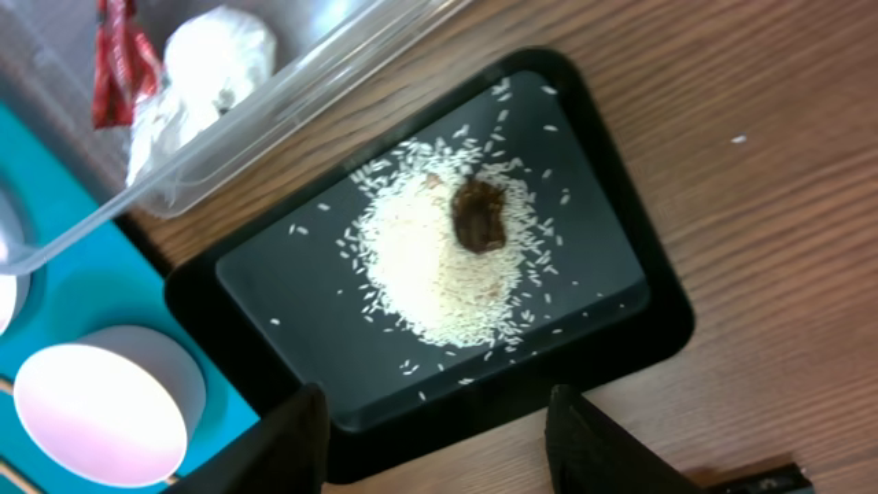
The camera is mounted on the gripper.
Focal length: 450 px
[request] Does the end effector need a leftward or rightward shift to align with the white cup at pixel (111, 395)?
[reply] left
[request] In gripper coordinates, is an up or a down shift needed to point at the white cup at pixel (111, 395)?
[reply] down
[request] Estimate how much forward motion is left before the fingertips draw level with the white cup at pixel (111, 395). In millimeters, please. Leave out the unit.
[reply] 156
